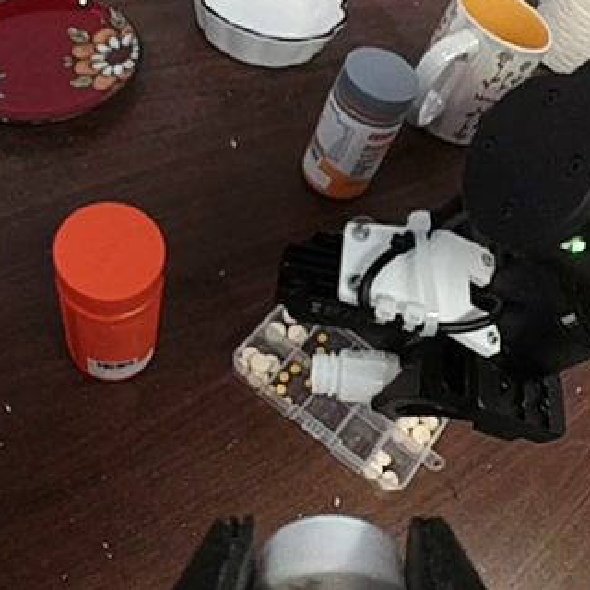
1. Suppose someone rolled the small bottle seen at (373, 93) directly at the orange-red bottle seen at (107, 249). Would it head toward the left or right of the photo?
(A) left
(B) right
A
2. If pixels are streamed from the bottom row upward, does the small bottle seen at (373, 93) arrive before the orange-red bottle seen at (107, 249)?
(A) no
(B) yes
A
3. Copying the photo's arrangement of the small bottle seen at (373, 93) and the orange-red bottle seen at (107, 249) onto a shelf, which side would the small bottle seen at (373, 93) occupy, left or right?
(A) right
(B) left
A
